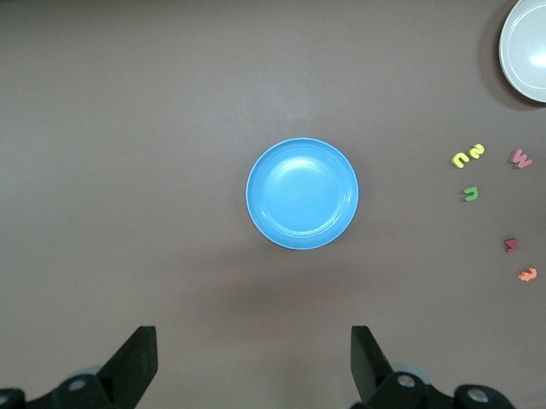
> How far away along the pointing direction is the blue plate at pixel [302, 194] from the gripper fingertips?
44.1 centimeters
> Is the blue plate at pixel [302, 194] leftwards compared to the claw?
no
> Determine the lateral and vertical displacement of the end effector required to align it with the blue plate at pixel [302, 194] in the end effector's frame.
5.8 centimeters right, 4.8 centimeters up
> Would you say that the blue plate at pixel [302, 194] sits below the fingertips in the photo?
no
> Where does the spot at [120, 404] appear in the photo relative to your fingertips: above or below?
below
